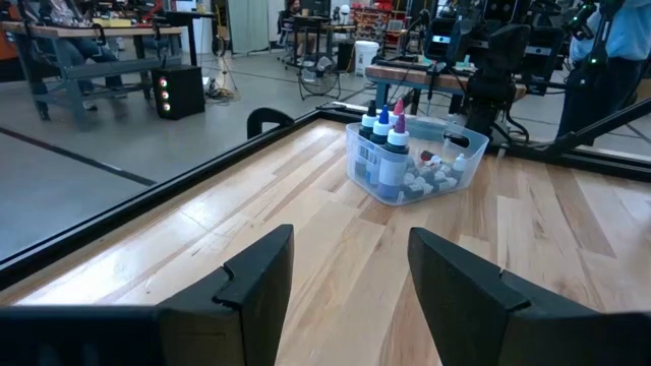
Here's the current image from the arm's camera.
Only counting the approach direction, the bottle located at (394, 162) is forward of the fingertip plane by 33 cm.
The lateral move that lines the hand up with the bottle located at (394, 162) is 8 cm right.
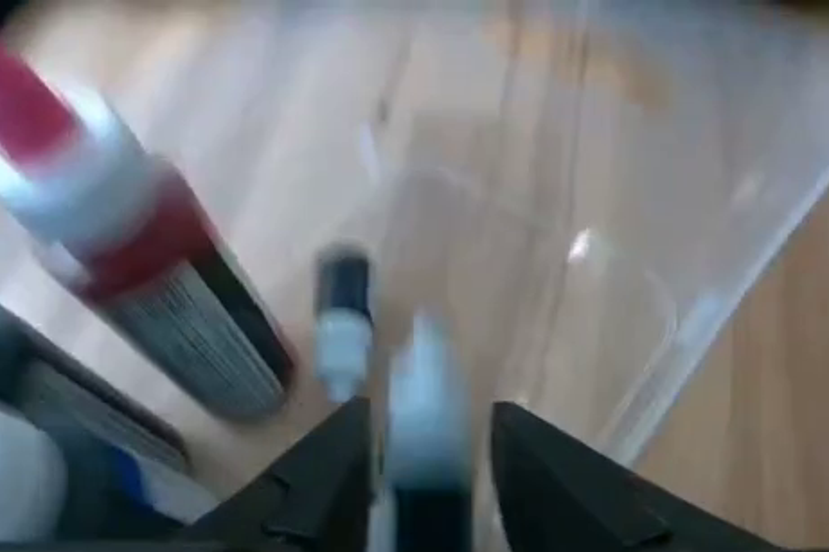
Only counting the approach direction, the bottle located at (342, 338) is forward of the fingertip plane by 6 cm.
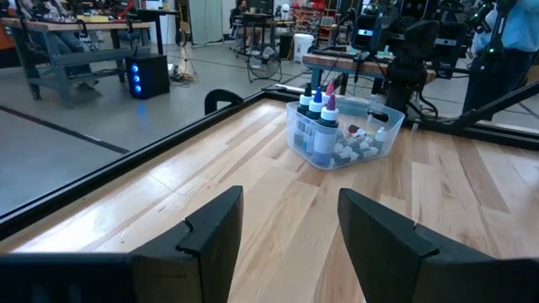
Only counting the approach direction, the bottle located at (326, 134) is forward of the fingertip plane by 33 cm.
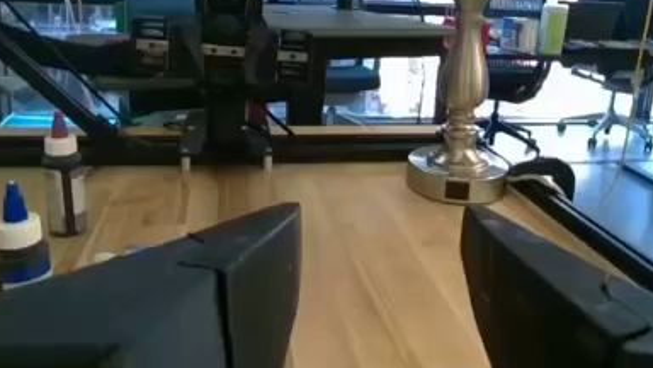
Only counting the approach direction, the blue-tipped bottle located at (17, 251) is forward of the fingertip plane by 19 cm.
